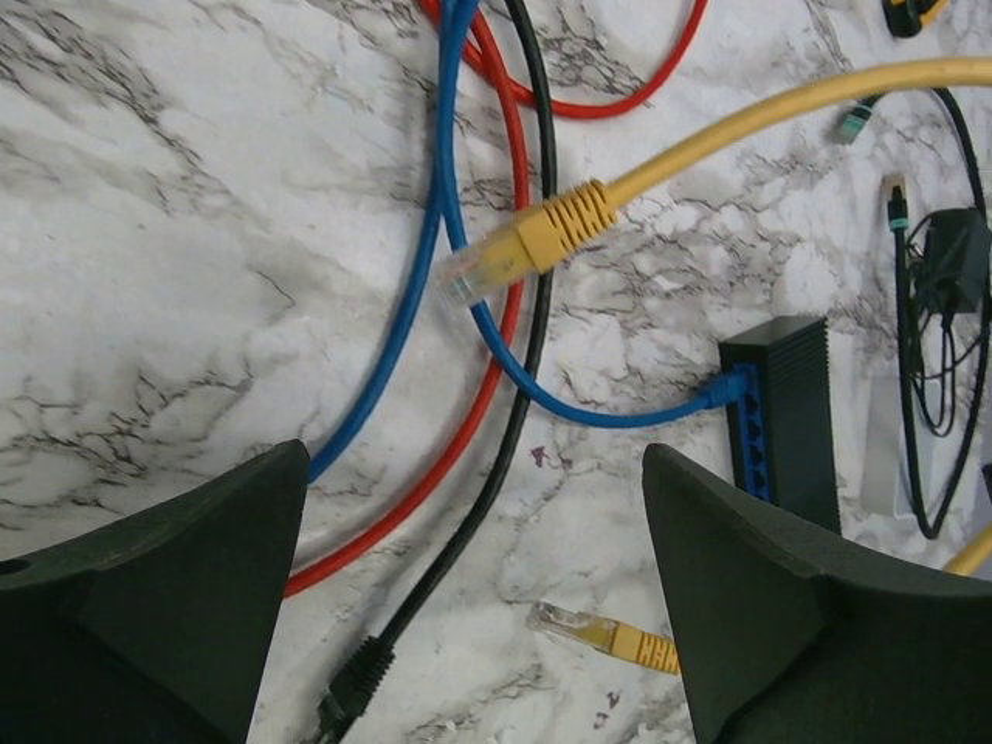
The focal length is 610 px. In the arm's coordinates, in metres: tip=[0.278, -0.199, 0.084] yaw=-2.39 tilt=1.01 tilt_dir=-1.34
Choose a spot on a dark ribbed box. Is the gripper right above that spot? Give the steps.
Dark ribbed box: at (780, 427)
Spot straight below the gripper: (358, 429)
Error right in the image ≈ 0.228 m
Error up in the image ≈ -0.016 m
Image right, in the arm's axes = (cos(yaw), sin(yaw)) = (cos(-2.39), sin(-2.39)) = (-0.731, -0.683)
Image up, in the arm's axes = (-sin(yaw), cos(yaw)) = (0.683, -0.731)
Move = error right * image right + error up * image up = 0.228 * (-0.731, -0.683) + (-0.016) * (0.683, -0.731) = (-0.178, -0.144) m
Target = tip + move = (0.278, -0.199) + (-0.178, -0.144) = (0.100, -0.343) m
Length of the move = sqrt((-0.178)^2 + (-0.144)^2) = 0.229 m
Lined up (within 0.02 m)? 0.229 >= 0.02, so no
